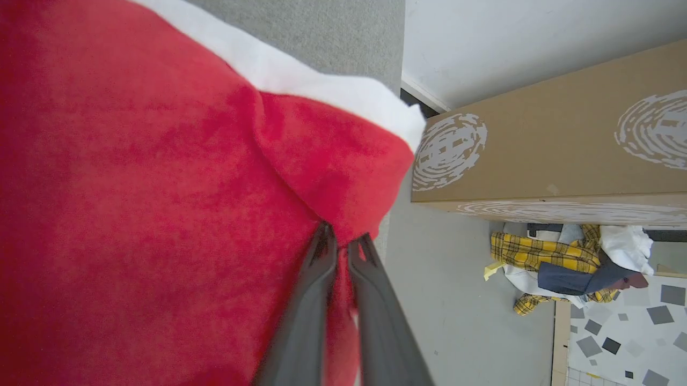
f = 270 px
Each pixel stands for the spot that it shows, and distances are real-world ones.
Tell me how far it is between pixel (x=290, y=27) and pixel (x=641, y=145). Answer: The distance from pixel (x=290, y=27) to pixel (x=641, y=145) is 18.6 inches.
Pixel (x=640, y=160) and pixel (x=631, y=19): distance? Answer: As the crow flies, pixel (x=640, y=160) to pixel (x=631, y=19) is 9.6 inches.
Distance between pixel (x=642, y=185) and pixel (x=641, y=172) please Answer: The actual distance between pixel (x=642, y=185) and pixel (x=641, y=172) is close to 0.7 inches.
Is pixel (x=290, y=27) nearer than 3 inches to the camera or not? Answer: Nope
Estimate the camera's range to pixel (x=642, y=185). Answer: The scene depth at pixel (x=642, y=185) is 13.1 inches.
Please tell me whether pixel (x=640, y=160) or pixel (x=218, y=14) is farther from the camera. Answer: Seen from the camera, of pixel (x=640, y=160) and pixel (x=218, y=14) the further one is pixel (x=640, y=160).
